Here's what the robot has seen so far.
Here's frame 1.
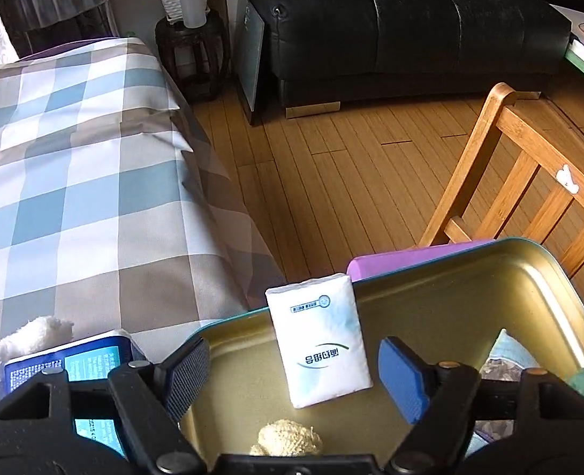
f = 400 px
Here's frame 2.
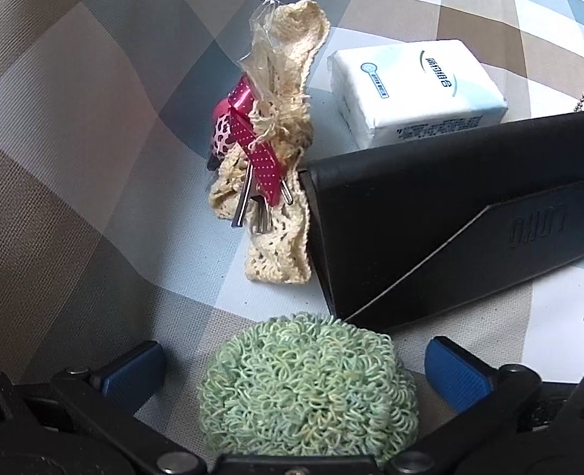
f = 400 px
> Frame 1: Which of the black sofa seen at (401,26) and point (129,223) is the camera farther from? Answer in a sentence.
Looking at the black sofa seen at (401,26) and point (129,223), the one further back is the black sofa seen at (401,26).
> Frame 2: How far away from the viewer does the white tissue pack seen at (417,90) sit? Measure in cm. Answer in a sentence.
The distance between the lens and the white tissue pack seen at (417,90) is 15.9 centimeters.
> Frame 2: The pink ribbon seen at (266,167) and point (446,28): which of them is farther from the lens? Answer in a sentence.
Of the pink ribbon seen at (266,167) and point (446,28), the camera is farther from point (446,28).
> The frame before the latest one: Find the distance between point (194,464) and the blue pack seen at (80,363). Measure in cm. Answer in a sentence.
A string stretched from point (194,464) to the blue pack seen at (80,363) would measure 18.4 centimeters.
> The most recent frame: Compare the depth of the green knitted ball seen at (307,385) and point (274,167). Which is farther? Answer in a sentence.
Of the green knitted ball seen at (307,385) and point (274,167), the more remote from the camera is point (274,167).
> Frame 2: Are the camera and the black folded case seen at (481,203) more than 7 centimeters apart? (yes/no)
Yes
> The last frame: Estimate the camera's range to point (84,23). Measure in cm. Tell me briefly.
Point (84,23) lies at roughly 12.5 centimeters from the camera.
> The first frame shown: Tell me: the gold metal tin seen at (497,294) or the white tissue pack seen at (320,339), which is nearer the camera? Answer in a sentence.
When the gold metal tin seen at (497,294) and the white tissue pack seen at (320,339) are compared by distance to the camera, the closer is the white tissue pack.
